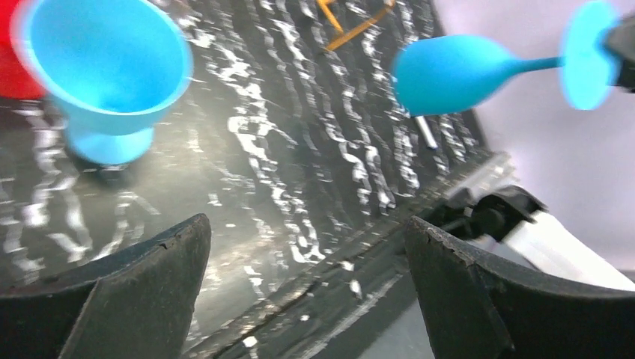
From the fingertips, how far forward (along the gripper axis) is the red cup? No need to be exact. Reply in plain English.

It's 164 millimeters.

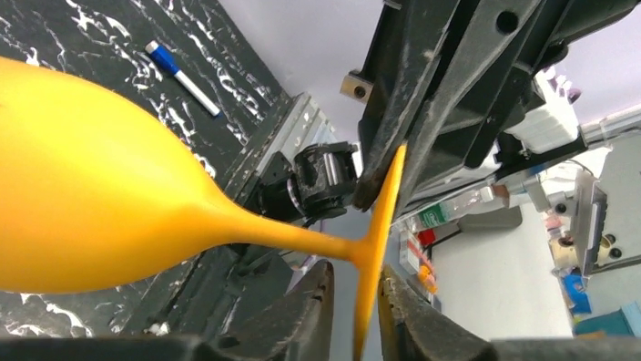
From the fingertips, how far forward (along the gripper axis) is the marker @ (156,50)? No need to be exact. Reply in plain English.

It's 360 millimeters.

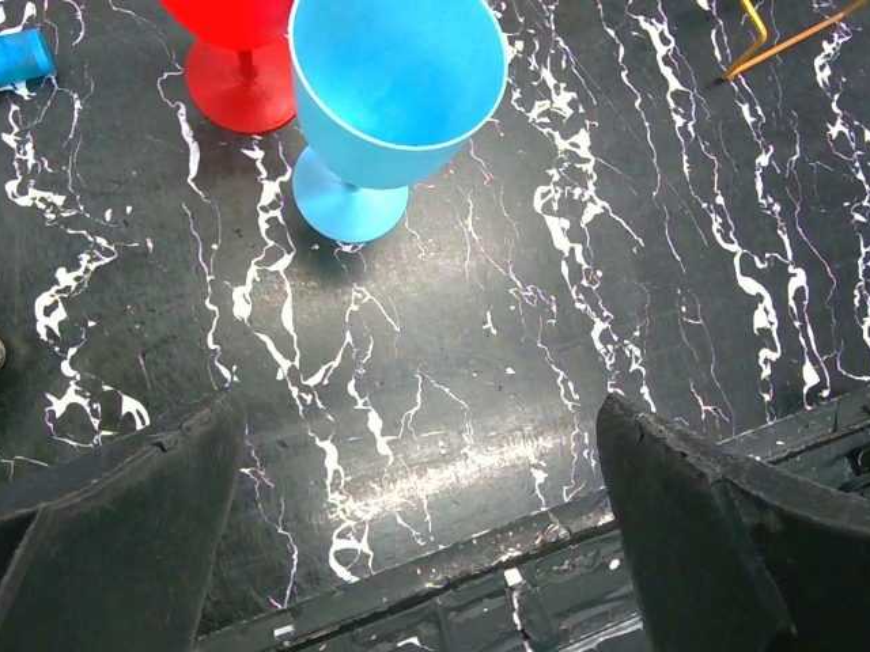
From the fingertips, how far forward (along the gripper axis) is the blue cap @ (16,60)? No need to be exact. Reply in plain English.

It's 244 millimeters.

